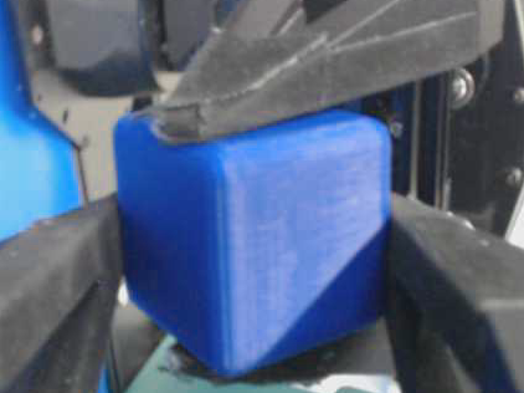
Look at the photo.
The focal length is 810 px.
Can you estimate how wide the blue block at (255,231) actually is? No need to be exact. 5 centimetres
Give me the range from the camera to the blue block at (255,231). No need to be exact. 12 centimetres
